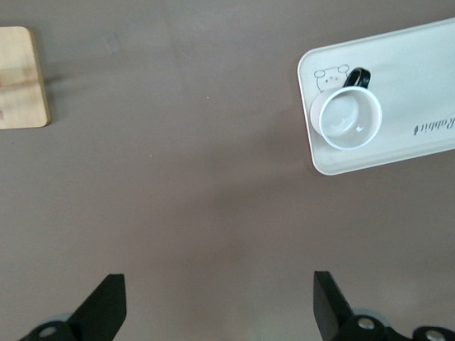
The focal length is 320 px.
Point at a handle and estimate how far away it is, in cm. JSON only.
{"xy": [358, 77], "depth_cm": 52.6}
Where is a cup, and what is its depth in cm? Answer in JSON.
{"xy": [346, 114], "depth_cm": 55.6}
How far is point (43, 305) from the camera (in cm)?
63.1
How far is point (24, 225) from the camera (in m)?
0.589
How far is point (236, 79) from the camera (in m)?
0.538
